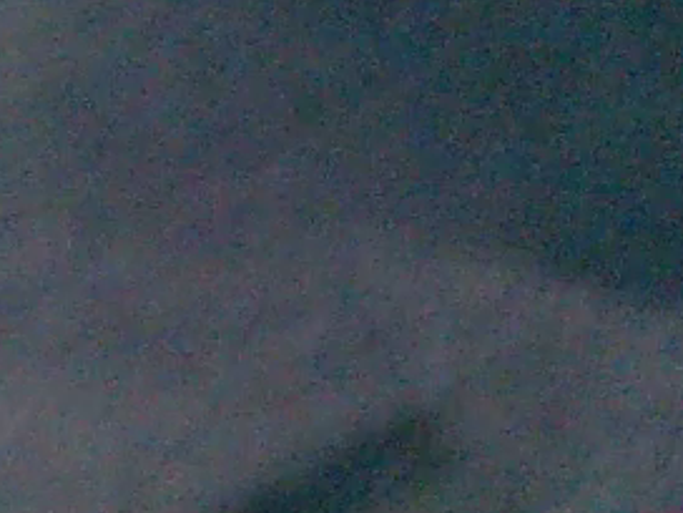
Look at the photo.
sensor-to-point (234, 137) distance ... 0.121m
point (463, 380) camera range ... 0.132m
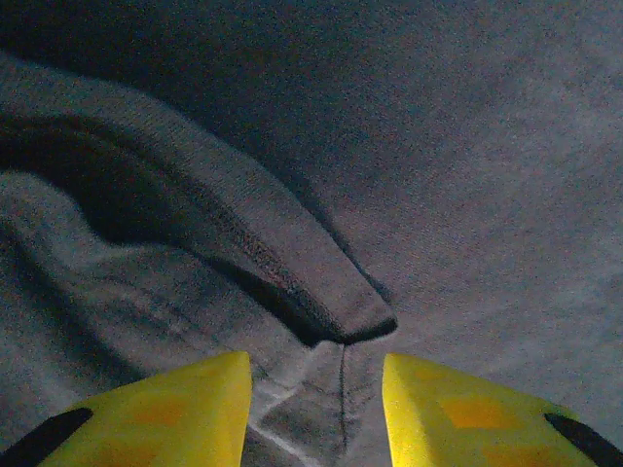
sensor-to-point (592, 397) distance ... 0.189m
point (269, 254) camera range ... 0.119m
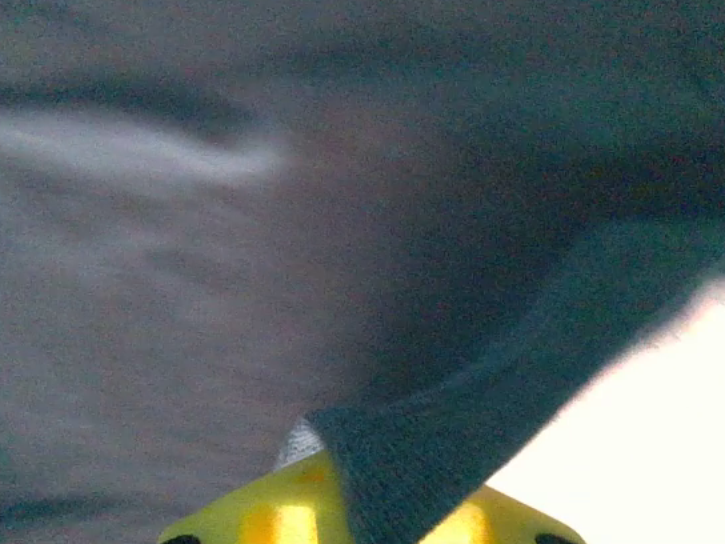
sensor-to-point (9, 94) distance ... 0.265m
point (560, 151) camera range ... 0.169m
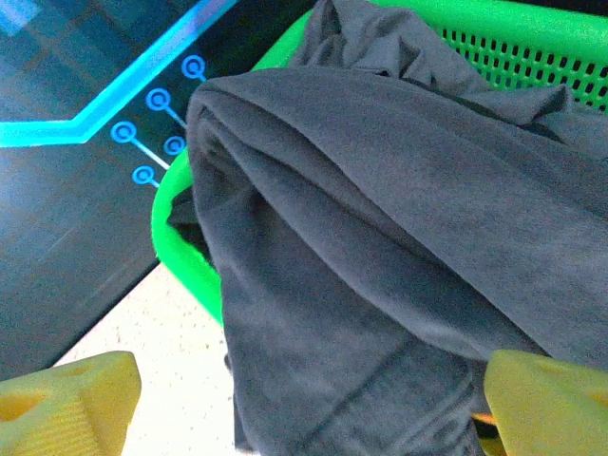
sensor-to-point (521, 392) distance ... 0.079m
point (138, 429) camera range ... 0.317m
